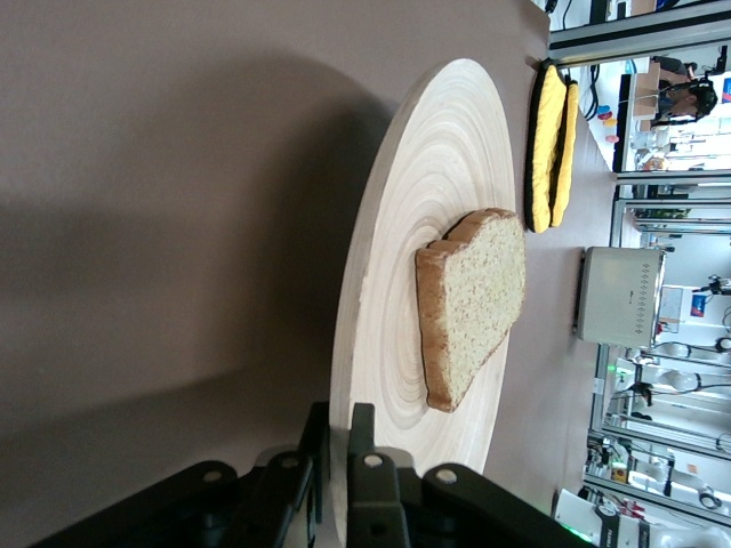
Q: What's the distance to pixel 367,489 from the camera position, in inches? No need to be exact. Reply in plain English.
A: In camera coordinates, pixel 367,489 has a depth of 4 in.
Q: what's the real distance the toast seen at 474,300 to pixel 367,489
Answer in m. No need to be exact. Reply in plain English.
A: The direct distance between the toast seen at 474,300 and pixel 367,489 works out to 0.21 m.
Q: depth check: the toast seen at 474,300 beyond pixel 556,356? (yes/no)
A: no
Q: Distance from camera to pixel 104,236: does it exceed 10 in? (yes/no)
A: no
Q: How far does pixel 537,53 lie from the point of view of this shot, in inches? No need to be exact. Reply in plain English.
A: Along the camera's viewing axis, pixel 537,53 is 23 in out.
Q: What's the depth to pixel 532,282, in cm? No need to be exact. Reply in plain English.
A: From the viewpoint of this photo, pixel 532,282 is 70 cm away.
